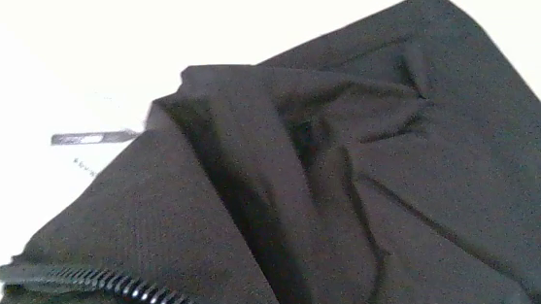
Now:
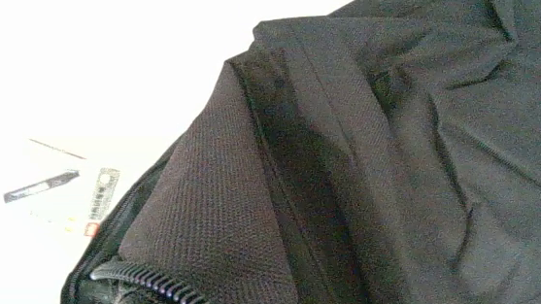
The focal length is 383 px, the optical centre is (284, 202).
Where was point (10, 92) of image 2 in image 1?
[102, 32]
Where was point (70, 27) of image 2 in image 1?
out of view
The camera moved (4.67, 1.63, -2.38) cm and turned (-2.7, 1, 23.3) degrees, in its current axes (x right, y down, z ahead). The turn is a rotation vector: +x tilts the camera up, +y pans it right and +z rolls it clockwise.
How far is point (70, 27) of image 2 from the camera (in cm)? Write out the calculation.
Match in image 1: out of view, so can't triangulate
Estimated depth ≈ 48.2 cm
